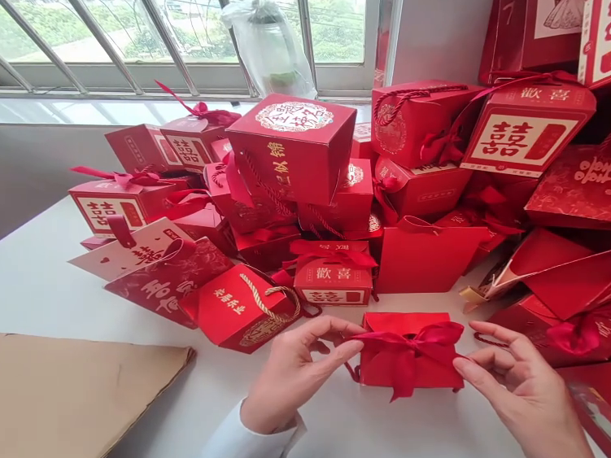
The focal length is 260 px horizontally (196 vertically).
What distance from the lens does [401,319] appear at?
24.3cm

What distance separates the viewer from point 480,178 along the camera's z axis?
31.8 cm

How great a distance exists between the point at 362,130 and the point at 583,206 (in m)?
0.311

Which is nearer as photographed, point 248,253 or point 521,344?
point 521,344

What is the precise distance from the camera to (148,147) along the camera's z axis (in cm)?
49.5

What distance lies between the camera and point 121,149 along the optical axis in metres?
0.512

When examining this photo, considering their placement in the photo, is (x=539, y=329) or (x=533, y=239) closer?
(x=539, y=329)

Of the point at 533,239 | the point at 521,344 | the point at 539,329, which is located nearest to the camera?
the point at 521,344

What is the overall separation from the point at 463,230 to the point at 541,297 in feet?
0.419

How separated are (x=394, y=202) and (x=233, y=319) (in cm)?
28.5

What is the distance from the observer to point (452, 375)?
0.193 meters

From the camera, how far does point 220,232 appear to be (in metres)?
0.409

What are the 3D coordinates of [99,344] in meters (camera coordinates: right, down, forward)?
(-0.273, 0.207, 0.371)

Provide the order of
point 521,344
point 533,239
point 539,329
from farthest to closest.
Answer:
1. point 533,239
2. point 539,329
3. point 521,344

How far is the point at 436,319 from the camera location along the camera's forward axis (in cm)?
23.7

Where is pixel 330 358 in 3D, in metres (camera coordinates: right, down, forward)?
(0.020, 0.147, 0.203)

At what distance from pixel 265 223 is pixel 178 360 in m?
0.246

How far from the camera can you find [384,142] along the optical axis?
0.343m

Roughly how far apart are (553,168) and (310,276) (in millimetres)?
337

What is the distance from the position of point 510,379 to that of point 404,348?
3.93 inches

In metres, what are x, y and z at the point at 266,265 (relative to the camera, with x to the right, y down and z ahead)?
(-0.056, 0.072, 0.388)

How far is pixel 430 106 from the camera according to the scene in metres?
0.260

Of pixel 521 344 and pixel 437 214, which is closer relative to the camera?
pixel 521 344
